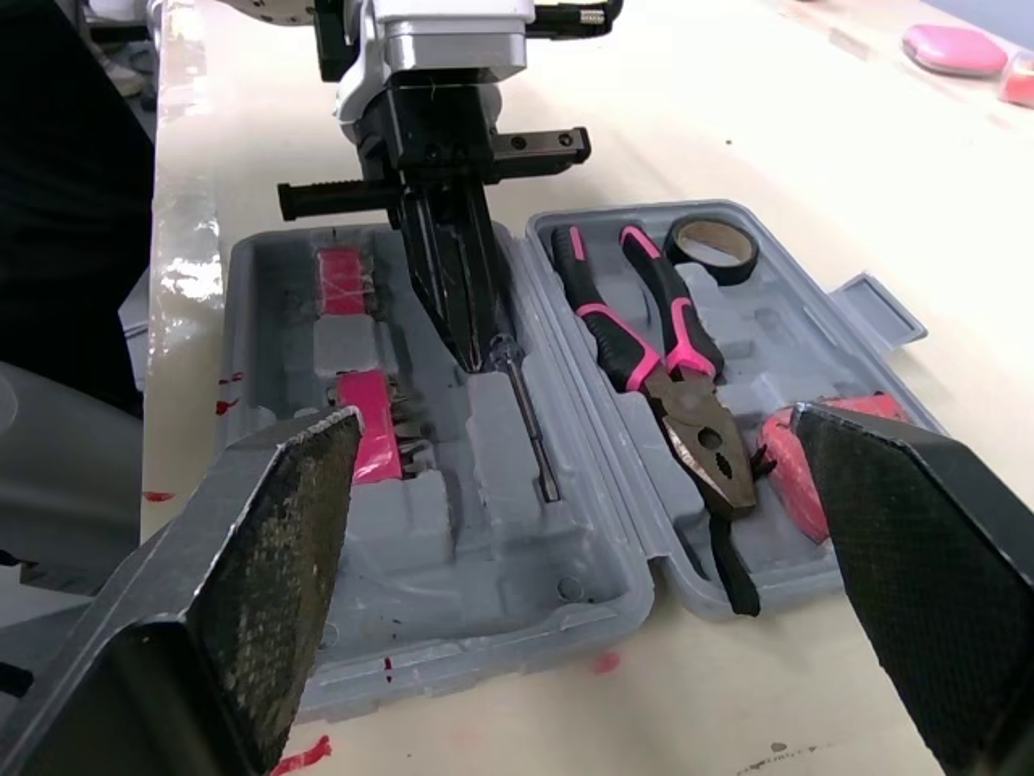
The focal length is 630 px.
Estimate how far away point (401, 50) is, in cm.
18.7
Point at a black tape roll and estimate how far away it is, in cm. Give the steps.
Pixel: (705, 241)
Opposite edges: (671, 228), (754, 268)
Span in the image = sqrt((754 - 671)**2 + (268 - 228)**2) = 92 px
Physical span ~ 4.4 cm
Distance = focal length * physical span / span in the image = 630 * 4.4 / 92 = 30.1 cm
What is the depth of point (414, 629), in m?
0.167
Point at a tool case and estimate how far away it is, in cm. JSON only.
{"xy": [472, 581], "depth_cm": 18.3}
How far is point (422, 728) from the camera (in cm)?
16.4
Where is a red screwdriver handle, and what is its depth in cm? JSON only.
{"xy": [626, 356], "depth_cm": 24.6}
